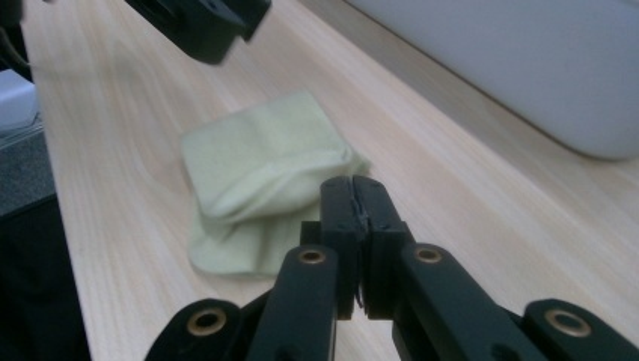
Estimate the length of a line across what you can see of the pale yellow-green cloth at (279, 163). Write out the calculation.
Actual size ≈ 10.1 cm
Edges: (191, 235), (329, 123)
Size in pixels = √((329 − 191)² + (235 − 123)²) = 178 px
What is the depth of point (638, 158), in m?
0.179
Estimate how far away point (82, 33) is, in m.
0.277
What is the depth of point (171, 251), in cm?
16.4
